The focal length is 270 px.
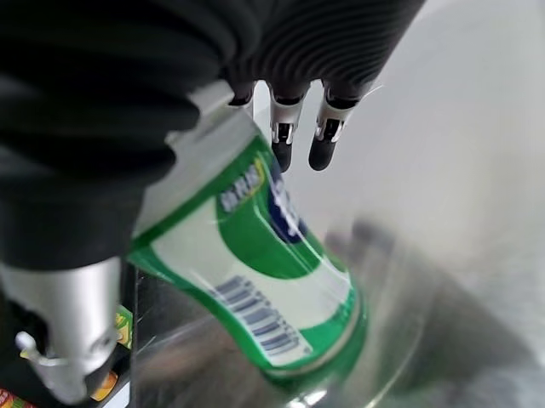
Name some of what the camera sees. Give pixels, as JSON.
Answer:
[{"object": "green can", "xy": [256, 255]}]

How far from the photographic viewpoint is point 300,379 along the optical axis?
11.1 centimetres

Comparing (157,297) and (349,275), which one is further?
(157,297)

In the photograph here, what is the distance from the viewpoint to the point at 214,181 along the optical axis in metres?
0.080

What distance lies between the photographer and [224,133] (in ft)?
0.259

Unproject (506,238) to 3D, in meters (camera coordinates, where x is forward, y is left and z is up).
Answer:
(0.225, -0.206, -0.018)

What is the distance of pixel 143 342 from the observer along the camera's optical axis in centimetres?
14.4

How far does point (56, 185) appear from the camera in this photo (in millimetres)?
47

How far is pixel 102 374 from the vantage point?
0.074 m

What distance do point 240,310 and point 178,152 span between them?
5.9 centimetres

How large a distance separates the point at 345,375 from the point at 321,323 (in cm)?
3.3

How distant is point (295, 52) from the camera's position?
70 mm

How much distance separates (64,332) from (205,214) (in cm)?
4.4

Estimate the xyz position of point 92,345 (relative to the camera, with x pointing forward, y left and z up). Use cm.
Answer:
(6.5, 4.0, -3.1)

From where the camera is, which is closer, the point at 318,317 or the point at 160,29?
the point at 160,29

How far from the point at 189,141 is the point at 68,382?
70 mm

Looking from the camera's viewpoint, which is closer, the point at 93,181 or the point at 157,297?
the point at 93,181

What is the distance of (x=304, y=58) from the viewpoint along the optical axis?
0.073 metres
